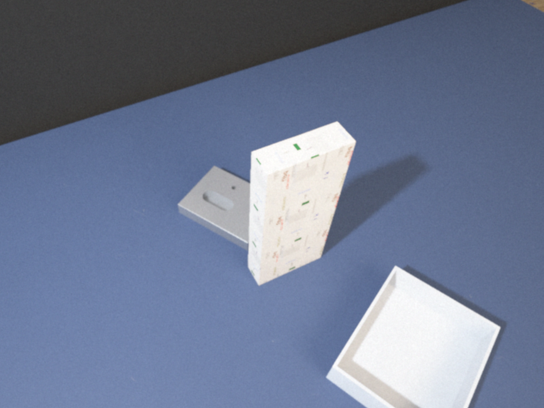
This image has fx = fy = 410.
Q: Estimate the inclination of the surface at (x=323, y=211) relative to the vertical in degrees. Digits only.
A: 0
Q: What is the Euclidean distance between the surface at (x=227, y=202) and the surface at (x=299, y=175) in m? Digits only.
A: 0.19
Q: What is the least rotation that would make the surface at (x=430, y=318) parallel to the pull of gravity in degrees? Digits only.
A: 90
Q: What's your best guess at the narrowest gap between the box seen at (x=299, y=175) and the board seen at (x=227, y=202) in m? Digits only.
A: 0.02
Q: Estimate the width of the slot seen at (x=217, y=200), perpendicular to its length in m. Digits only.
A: 0.02
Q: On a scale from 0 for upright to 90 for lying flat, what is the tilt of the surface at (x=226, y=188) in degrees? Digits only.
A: 90
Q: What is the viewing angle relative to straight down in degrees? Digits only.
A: 38
